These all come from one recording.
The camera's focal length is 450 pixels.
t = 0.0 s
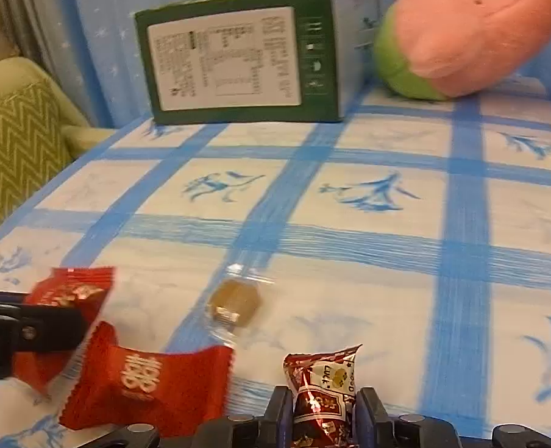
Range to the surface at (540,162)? Along the camera's viewing axis, the surface at (540,162) is 31.1 cm out.
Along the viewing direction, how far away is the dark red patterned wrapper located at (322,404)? From the look of it, the dark red patterned wrapper located at (322,404) is 13.1 cm from the camera.
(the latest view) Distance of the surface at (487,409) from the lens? The image puts the surface at (487,409) at a depth of 15.7 cm.
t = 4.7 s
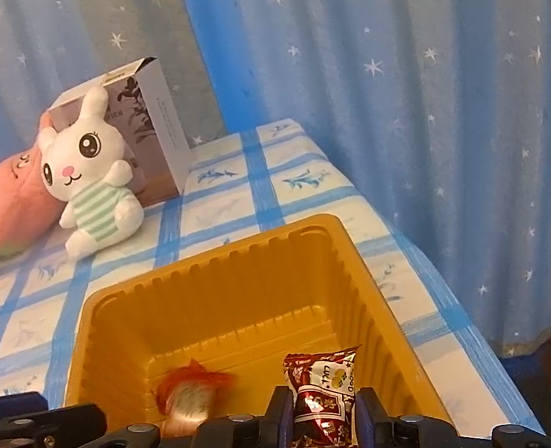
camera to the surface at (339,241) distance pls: The camera's distance to the surface at (339,241) comes out to 32.5 cm.
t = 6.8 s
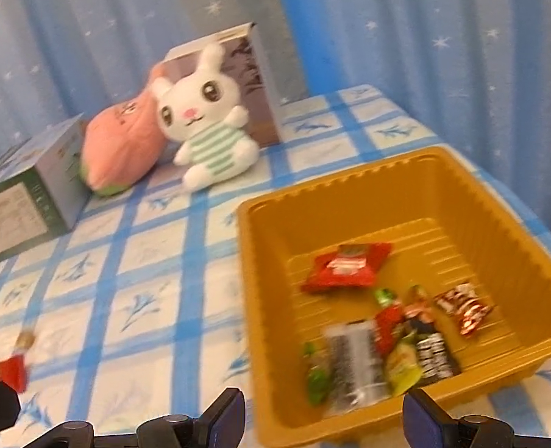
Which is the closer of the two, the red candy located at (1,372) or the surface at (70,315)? Measured from the camera, the closer of the red candy located at (1,372) and the surface at (70,315) is the red candy located at (1,372).
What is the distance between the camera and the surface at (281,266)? In camera coordinates, the surface at (281,266) has a depth of 43.7 cm.
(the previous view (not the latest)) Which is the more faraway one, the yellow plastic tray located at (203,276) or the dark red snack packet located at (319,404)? For the yellow plastic tray located at (203,276) versus the dark red snack packet located at (319,404), the deeper object is the yellow plastic tray.
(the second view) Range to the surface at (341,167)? The surface at (341,167) is at a depth of 80.9 cm.
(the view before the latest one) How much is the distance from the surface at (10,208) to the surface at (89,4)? distance from the surface at (10,208) to the surface at (89,4) is roughly 34.5 cm
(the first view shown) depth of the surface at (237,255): The distance between the lens and the surface at (237,255) is 26.3 cm.
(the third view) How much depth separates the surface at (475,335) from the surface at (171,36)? The additional distance from the camera to the surface at (171,36), beyond the surface at (475,335), is 57.3 cm.
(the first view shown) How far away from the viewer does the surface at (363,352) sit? From the lens, the surface at (363,352) is about 19.3 cm away.
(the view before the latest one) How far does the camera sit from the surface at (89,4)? The range from the camera to the surface at (89,4) is 64.5 cm.
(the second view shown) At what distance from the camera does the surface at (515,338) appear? From where the picture was taken, the surface at (515,338) is about 102.5 cm away.
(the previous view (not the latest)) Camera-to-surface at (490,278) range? The image puts the surface at (490,278) at a depth of 92.0 cm.
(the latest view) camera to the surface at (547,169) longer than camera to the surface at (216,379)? yep
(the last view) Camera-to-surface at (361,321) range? The surface at (361,321) appears at a camera distance of 34.1 cm.
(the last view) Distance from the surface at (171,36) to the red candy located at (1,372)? As the crow flies, the red candy located at (1,372) to the surface at (171,36) is 72.9 cm.
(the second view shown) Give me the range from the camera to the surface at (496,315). From the lens, the surface at (496,315) is about 98.6 cm away.
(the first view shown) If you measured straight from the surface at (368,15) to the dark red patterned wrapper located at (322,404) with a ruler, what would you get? The distance separating the surface at (368,15) and the dark red patterned wrapper located at (322,404) is roughly 46.5 cm.
